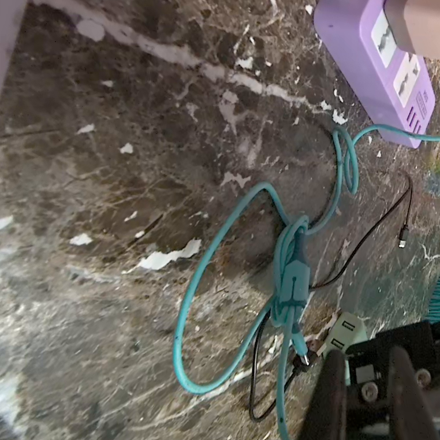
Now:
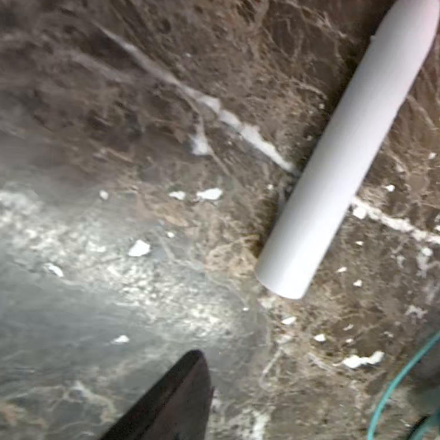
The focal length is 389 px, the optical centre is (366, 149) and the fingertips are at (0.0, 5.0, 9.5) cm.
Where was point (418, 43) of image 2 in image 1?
out of view
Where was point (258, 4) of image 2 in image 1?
out of view
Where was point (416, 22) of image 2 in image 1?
out of view
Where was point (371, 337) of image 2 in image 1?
[176, 223]
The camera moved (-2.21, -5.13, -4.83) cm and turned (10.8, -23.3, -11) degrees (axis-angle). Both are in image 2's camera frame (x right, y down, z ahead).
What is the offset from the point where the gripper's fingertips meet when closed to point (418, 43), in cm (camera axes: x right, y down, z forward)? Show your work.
Match in image 1: out of view, so can't triangulate
Depth ~ 16.5 cm
Right of the camera ~ 2.2 cm
Down from the camera ~ -4.2 cm
From the fingertips = (right, down, depth) - fingertips = (2.2, -4.2, 16.5) - (0.0, 5.0, 9.5) = (2.2, -9.2, 7.0) cm
Would the fingertips close on that exact spot? no
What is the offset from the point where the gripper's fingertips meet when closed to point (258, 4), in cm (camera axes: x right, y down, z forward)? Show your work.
Match in image 1: out of view, so can't triangulate
Depth ~ 14.5 cm
Right of the camera ~ -4.0 cm
Down from the camera ~ -5.1 cm
From the fingertips = (right, down, depth) - fingertips = (-4.0, -5.1, 14.5) - (0.0, 5.0, 9.5) = (-4.0, -10.1, 5.0) cm
Would the fingertips close on that exact spot? no
